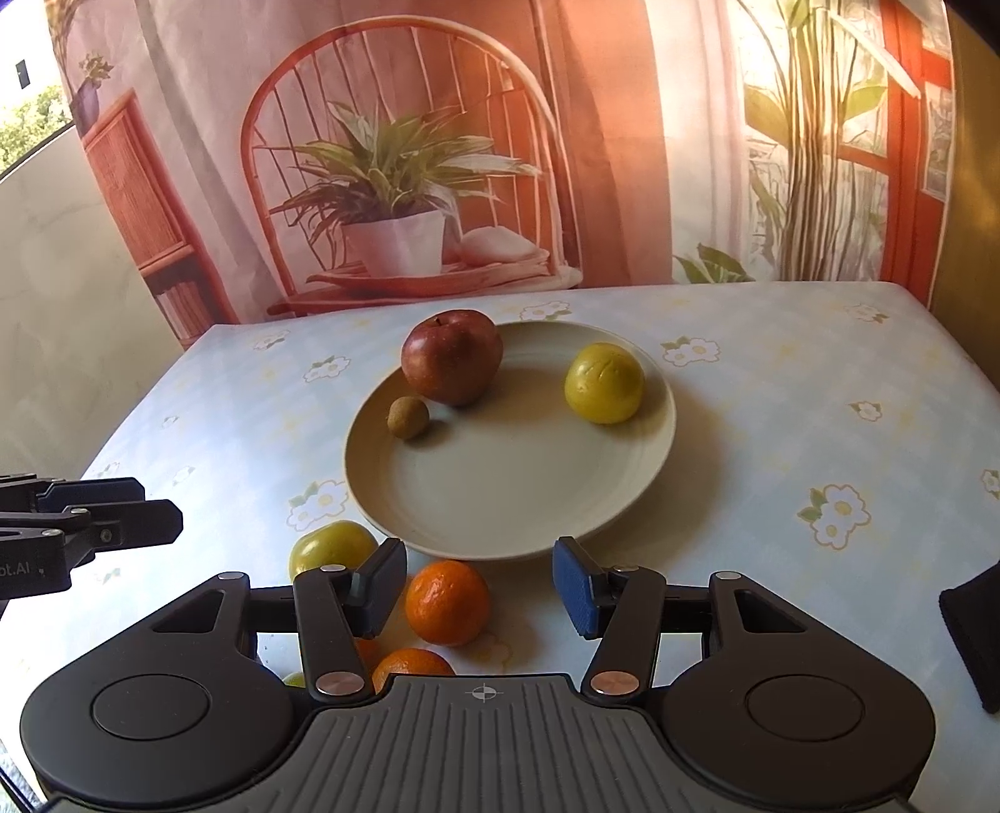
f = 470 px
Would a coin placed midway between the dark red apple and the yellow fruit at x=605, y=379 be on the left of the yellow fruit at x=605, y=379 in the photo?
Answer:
yes
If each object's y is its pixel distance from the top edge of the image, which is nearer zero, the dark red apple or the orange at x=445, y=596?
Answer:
the dark red apple
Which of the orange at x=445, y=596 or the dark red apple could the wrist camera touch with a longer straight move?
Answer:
the dark red apple
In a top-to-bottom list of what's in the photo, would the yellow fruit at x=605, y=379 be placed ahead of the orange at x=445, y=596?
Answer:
yes
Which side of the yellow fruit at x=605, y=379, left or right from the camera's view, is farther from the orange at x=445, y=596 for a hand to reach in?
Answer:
right
